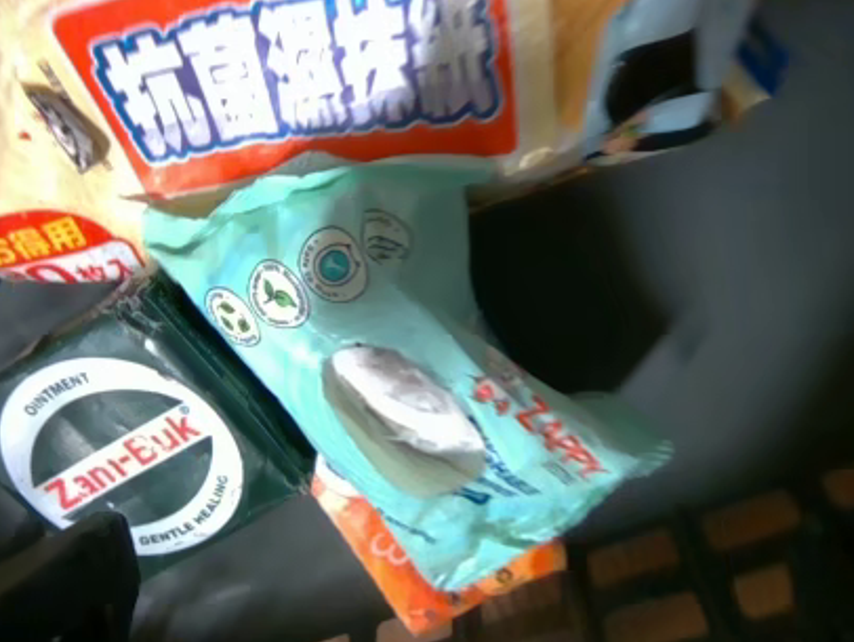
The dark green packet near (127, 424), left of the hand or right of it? left
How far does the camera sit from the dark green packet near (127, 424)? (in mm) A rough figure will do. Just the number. 155
